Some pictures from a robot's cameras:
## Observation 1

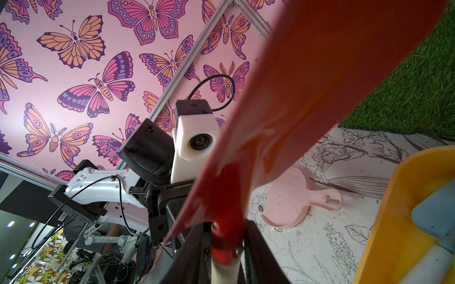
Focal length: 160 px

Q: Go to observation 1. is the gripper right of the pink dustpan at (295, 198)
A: No
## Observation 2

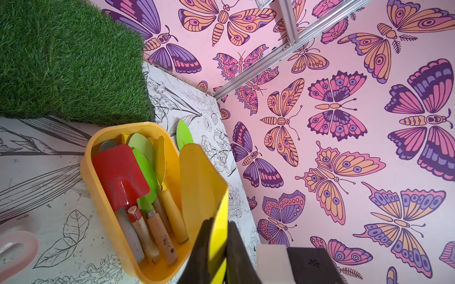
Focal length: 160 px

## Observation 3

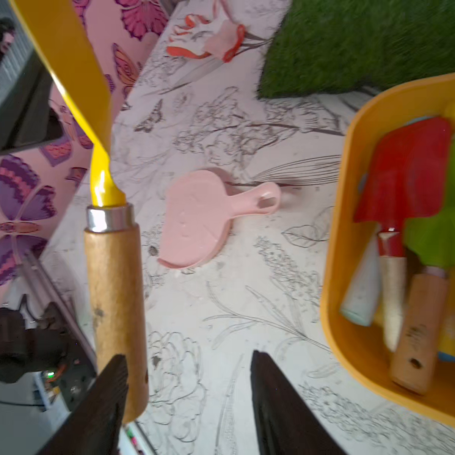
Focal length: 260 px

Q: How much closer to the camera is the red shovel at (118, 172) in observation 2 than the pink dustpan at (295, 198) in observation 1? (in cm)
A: 13.3
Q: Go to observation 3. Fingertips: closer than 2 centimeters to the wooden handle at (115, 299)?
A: No
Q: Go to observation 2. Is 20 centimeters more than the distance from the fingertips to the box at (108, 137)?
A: No
